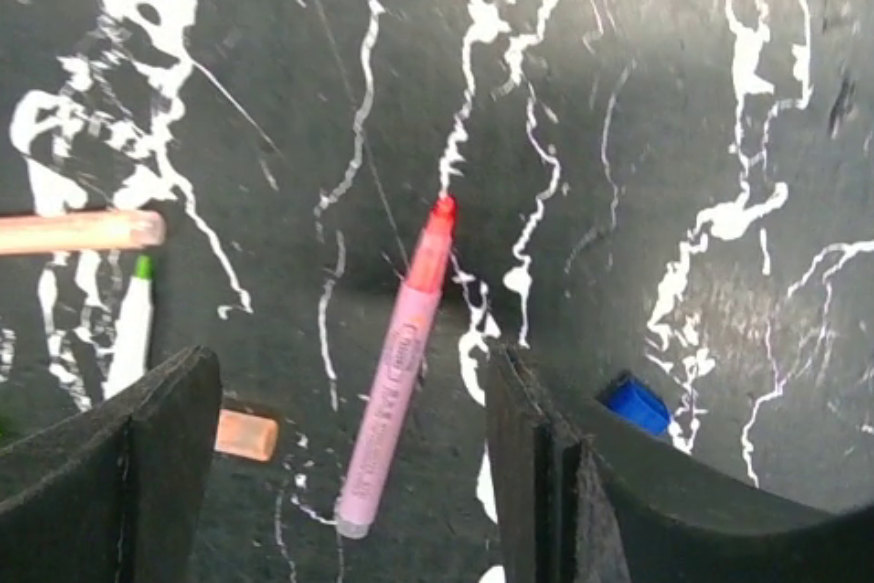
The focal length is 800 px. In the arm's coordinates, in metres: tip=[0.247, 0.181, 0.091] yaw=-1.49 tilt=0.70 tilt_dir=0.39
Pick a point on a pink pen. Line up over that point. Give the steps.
Pink pen: pixel (428, 271)
Where the gripper would land: (419, 284)
Gap right in the image ~ 0.002 m
Gap up in the image ~ 0.003 m
Image right, in the arm's axes = (cos(yaw), sin(yaw)) = (cos(-1.49), sin(-1.49)) = (0.081, -0.997)
Image up, in the arm's axes = (-sin(yaw), cos(yaw)) = (0.997, 0.081)
Move = gap right * image right + gap up * image up = 0.002 * (0.081, -0.997) + 0.003 * (0.997, 0.081) = (0.003, -0.002) m
New position = tip + move = (0.247, 0.181) + (0.003, -0.002) = (0.250, 0.179) m
Length of the move = sqrt(0.003**2 + (-0.002)**2) = 0.004 m
Lined up already (within 0.02 m)? 0.004 < 0.02, so yes
